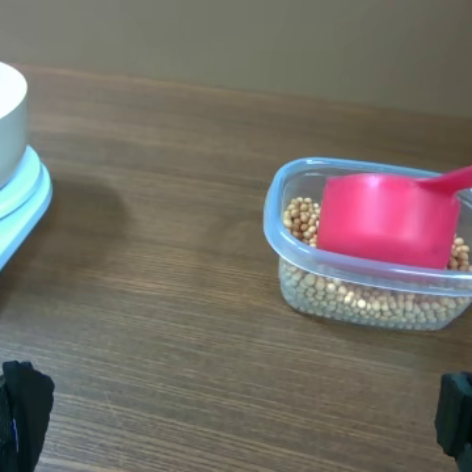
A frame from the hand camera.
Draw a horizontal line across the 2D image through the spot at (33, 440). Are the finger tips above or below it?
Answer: In the 2D image, the finger tips are above the spot at (33, 440).
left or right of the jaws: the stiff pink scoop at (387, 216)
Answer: It's right for the stiff pink scoop at (387, 216).
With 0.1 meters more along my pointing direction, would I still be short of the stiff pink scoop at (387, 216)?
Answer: Yes
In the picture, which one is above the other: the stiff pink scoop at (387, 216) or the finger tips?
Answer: In the picture, the stiff pink scoop at (387, 216) is above the finger tips.
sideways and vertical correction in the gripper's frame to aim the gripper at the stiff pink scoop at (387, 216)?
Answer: The gripper should go 0.080 meters right and 0.020 meters down.
